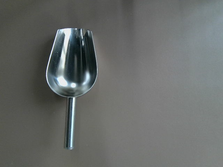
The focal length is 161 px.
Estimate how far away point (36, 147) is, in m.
0.347
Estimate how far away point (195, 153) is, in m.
0.346
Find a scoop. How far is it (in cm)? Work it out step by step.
Location: (71, 75)
Opposite edges: (46, 81), (87, 92)
Size in the image = √((87 - 46)² + (92 - 81)²) = 42 px
True size ≈ 7.7 cm
Distance from the camera = focal length × true size / size in the image = 161 × 7.7 / 42 = 29.5 cm
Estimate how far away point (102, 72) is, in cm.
34.4
